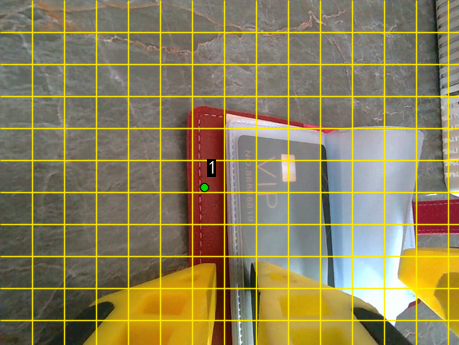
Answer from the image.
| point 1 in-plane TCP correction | Left by 0.9 cm; up by 2.7 cm |
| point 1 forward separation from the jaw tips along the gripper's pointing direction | 1.4 cm |
